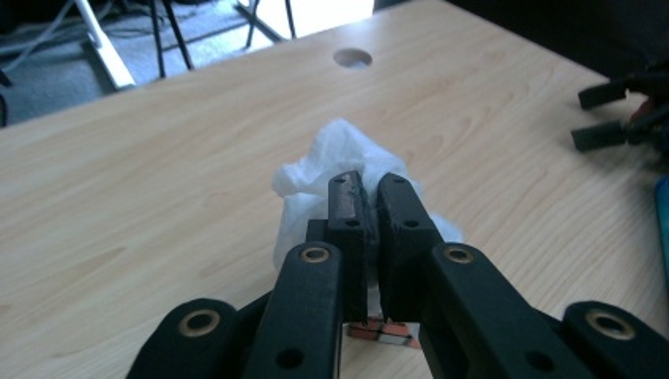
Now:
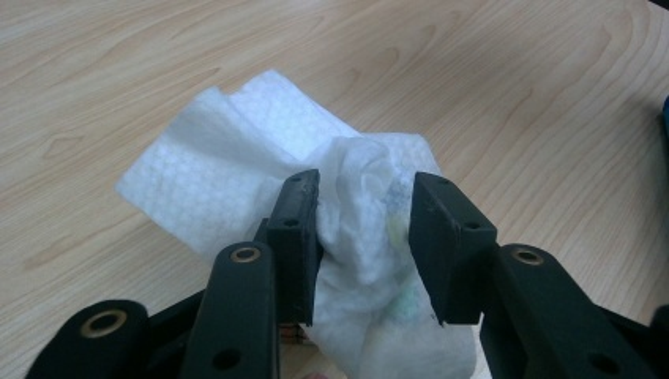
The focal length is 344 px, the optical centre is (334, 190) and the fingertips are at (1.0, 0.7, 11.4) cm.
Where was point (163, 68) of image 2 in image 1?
[275, 146]
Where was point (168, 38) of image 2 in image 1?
[277, 124]
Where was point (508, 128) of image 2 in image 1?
[527, 200]
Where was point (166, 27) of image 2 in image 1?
[275, 116]
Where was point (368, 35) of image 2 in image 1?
[419, 125]
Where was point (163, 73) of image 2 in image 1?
[275, 150]
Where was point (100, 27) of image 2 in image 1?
[232, 116]
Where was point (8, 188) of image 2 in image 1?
[184, 225]
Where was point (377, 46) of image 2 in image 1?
[427, 134]
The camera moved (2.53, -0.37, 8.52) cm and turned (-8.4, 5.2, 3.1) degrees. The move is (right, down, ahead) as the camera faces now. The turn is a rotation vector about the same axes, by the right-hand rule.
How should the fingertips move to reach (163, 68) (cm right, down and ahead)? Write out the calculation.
Same point in image 1: (275, 146)
Lens distortion: small
Corrected for the turn = (275, 146) rotated by (8.4, -5.2, -3.1) degrees = (236, 96)
Shift in x = 236 − 163 = 73 px
Pixels from centre = 236 − 334 = -98 px
Depth = (focal length × move right − pixels from centre × move ahead) / shift = (344 × 2.53 − (-98) × 8.52) / 73 = (870.32 − (-834.96)) / 73 = 1705.28 / 73 = 23.4 cm
Right of the camera = (x − centre x) × depth / focal length = (163 − 334) × 23.4 / 344 = -11.6 cm
Down from the camera = (y − centre y) × depth / focal length = (68 − 190) × 23.4 / 344 = -8.3 cm
From the fingertips = (right, down, depth) − fingertips = (-11.6, -8.3, 23.4) − (1.0, 0.7, 11.4) = (-12.6, -9.0, 12.0) cm
Would the fingertips close on that exact spot? no
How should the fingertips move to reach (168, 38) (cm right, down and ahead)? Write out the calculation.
Same point in image 1: (277, 124)
Lens distortion: small
Corrected for the turn = (277, 124) rotated by (8.4, -5.2, -3.1) degrees = (236, 72)
Shift in x = 236 − 168 = 68 px
Pixels from centre = 236 − 334 = -98 px
Depth = (focal length × move right − pixels from centre × move ahead) / shift = (344 × 2.53 − (-98) × 8.52) / 68 = (870.32 − (-834.96)) / 68 = 1705.28 / 68 = 25.1 cm
Right of the camera = (x − centre x) × depth / focal length = (168 − 334) × 25.1 / 344 = -12.1 cm
Down from the camera = (y − centre y) × depth / focal length = (38 − 190) × 25.1 / 344 = -11.1 cm
From the fingertips = (right, down, depth) − fingertips = (-12.1, -11.1, 25.1) − (1.0, 0.7, 11.4) = (-13.1, -11.8, 13.7) cm
Would the fingertips close on that exact spot? no
